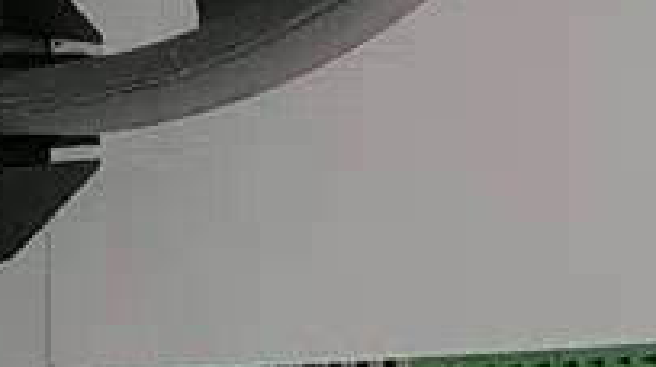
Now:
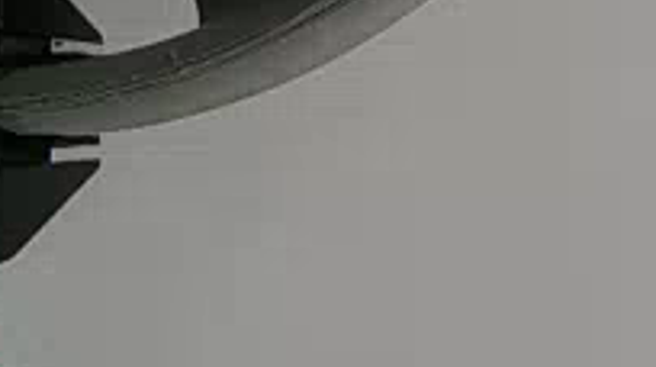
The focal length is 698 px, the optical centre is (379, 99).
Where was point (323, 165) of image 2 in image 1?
[510, 108]
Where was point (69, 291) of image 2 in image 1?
[281, 270]
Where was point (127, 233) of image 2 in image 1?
[332, 202]
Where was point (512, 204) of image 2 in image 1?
out of view
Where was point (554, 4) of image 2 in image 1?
out of view
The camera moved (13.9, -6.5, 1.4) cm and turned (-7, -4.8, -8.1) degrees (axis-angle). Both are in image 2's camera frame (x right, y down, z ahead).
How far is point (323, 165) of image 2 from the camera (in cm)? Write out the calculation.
Same point in image 1: (510, 108)
Lens distortion: small
Without the rotation = (510, 108) rotated by (7, 4.8, 8.1) degrees = (576, 45)
Parallax in x = 576 - 323 = 253 px
Pixels from centre = 576 - 379 = 197 px
Depth = (focal length * move right - pixels from centre * move ahead) / parallax = (698 * 13.9 - 197 * 1.4) / 253 = (9702.2 - 275.8) / 253 = 9426.4 / 253 = 37.3 cm
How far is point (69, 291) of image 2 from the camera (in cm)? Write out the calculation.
Same point in image 1: (281, 270)
Lens distortion: small
Without the rotation = (281, 270) rotated by (7, 4.8, 8.1) degrees = (325, 170)
Parallax in x = 325 - 69 = 256 px
Pixels from centre = 325 - 379 = -54 px
Depth = (focal length * move right - pixels from centre * move ahead) / parallax = (698 * 13.9 - (-54) * 1.4) / 256 = (9702.2 - (-75.6)) / 256 = 9777.8 / 256 = 38.2 cm
